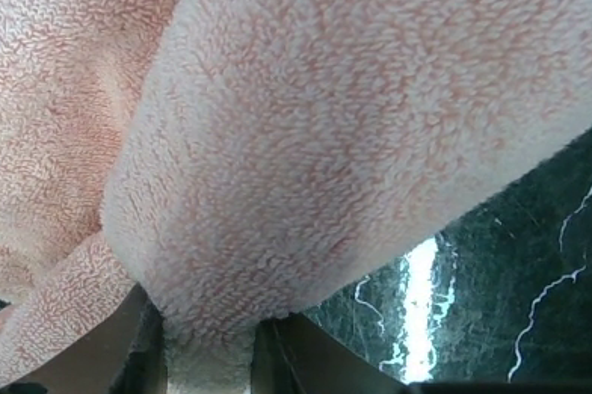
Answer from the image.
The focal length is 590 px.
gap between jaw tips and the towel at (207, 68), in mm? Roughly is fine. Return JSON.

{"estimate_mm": 65}

